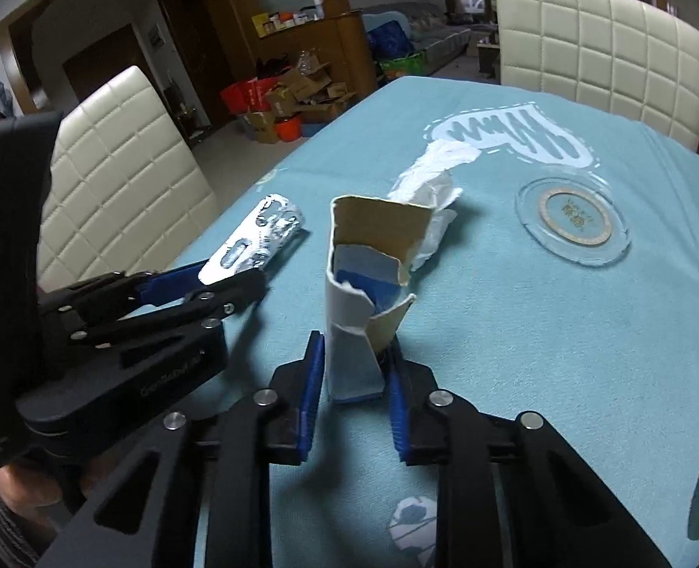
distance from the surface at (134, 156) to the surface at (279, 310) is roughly 18.3 in
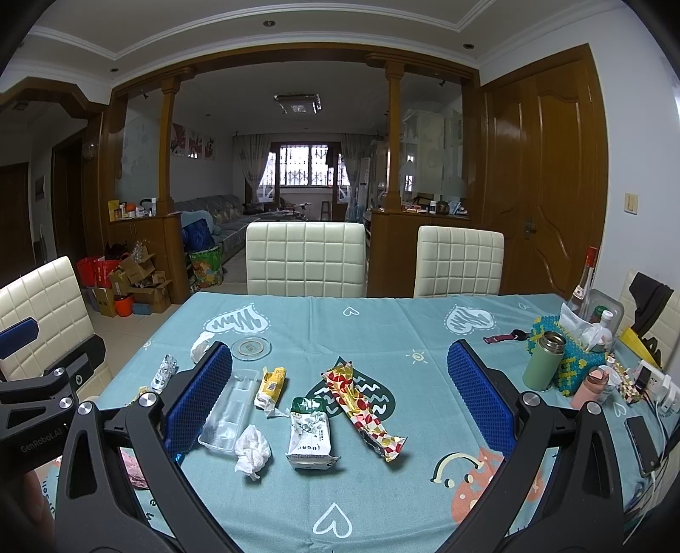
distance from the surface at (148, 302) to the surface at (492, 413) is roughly 102.5 in
